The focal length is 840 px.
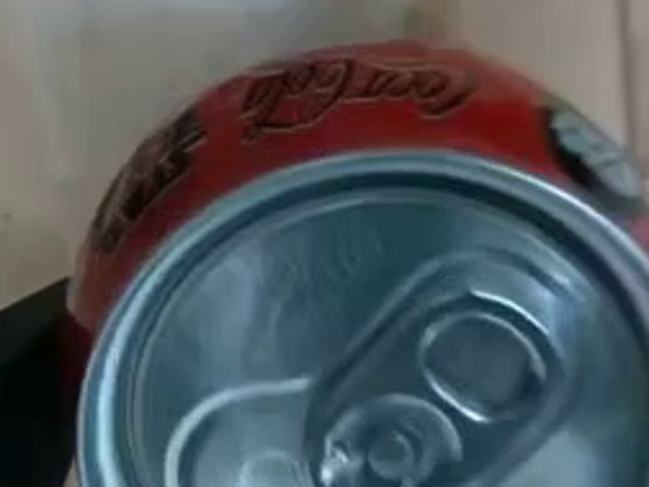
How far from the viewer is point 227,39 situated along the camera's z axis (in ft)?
0.588

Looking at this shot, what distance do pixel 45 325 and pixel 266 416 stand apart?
0.103 ft

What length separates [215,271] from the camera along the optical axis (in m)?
0.069

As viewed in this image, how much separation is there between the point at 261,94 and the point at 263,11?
107 millimetres

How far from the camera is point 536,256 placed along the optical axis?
6.7cm

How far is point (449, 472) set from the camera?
73 millimetres

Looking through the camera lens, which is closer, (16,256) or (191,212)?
(191,212)

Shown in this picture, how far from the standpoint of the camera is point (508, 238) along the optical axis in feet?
0.220

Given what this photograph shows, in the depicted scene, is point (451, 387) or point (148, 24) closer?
point (451, 387)

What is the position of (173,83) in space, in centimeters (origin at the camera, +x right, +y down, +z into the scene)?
(-3.3, -3.5, 18.2)

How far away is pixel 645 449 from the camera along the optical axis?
7.3cm

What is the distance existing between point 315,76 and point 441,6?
0.360 feet

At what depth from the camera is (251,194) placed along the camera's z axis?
6.6cm

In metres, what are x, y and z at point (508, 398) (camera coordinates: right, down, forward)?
(0.015, 0.013, 0.071)

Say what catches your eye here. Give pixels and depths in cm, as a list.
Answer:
- upright red can [385, 374]: 7.1 cm

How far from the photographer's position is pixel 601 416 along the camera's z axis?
0.235 feet

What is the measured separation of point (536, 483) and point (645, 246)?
0.022 m
